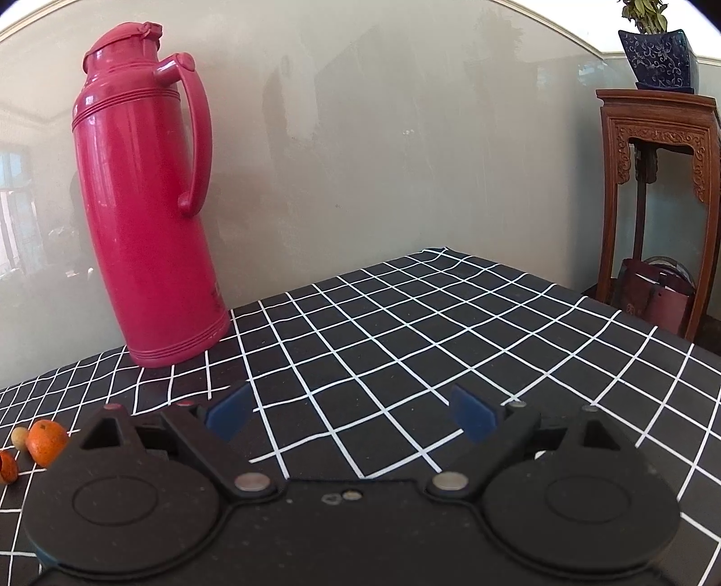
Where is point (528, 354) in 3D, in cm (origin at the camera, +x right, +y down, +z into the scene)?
(14.5, 4.0, 24.9)

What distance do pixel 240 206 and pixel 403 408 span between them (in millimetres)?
339

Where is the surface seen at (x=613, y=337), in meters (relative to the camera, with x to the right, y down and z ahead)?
(0.236, 0.029, 0.236)

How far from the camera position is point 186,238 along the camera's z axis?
306 millimetres

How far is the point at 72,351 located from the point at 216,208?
1.000 ft

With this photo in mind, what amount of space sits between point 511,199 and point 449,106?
0.784 feet

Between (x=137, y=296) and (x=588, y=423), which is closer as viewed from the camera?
(x=588, y=423)

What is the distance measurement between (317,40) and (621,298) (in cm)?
84.1

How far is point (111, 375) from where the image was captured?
0.995 ft

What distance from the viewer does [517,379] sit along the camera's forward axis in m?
0.22

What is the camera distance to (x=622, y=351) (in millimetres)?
216

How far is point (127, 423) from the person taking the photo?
7.0cm

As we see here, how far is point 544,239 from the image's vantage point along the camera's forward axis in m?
0.71

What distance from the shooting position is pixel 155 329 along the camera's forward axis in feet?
1.00

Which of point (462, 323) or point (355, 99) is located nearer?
point (462, 323)

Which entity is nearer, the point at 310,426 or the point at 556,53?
the point at 310,426

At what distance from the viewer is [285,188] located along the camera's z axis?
17.20 inches

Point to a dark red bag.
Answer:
[653, 300]
